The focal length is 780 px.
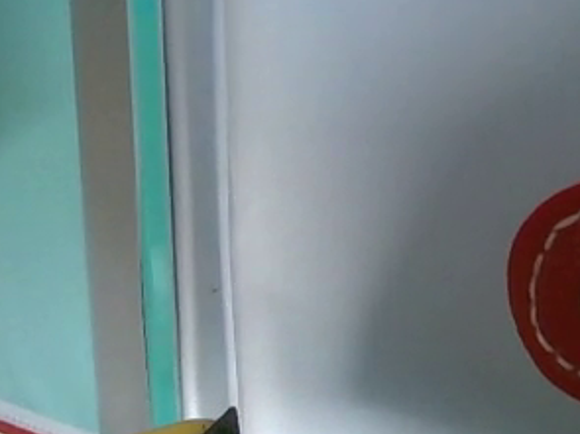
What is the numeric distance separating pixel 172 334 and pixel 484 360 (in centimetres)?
5.2

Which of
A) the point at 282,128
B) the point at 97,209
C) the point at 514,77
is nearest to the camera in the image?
the point at 514,77

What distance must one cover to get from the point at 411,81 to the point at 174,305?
0.054 metres

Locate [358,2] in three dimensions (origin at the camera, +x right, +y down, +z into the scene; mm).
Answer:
(9, -27, 95)

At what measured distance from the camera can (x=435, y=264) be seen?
0.315 feet

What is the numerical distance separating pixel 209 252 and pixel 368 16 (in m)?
0.044

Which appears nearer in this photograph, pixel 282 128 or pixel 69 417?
pixel 282 128

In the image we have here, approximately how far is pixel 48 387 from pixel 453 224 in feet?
0.288

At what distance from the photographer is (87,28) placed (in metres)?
0.123

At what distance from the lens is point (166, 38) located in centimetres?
11.4

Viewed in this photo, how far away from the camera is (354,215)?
0.332 feet

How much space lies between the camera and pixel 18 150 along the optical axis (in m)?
0.139

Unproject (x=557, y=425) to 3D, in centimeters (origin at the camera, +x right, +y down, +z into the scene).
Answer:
(3.2, 2.5, 9.2)

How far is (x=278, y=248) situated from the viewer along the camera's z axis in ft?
0.360

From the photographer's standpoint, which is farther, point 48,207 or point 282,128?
point 48,207

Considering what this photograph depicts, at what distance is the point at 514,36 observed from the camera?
0.275 ft

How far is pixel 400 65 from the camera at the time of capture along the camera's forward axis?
93 millimetres
